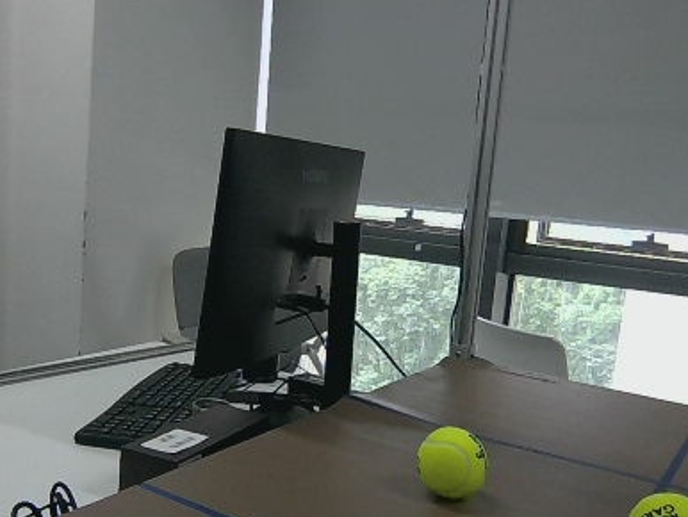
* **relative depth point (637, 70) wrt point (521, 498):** 1.65 m
